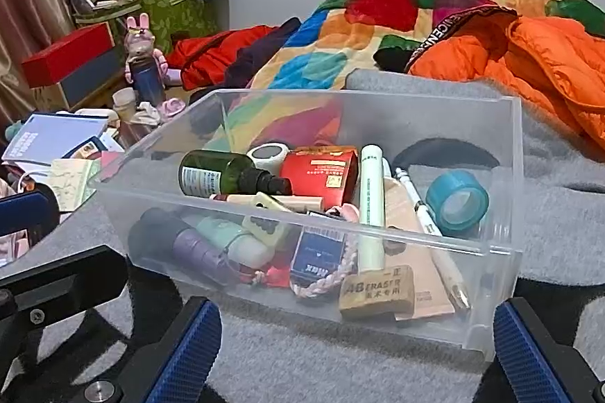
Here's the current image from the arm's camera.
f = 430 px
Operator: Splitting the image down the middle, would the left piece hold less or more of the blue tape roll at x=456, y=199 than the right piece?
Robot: less
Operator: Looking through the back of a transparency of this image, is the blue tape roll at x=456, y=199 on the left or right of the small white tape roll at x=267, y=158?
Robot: left
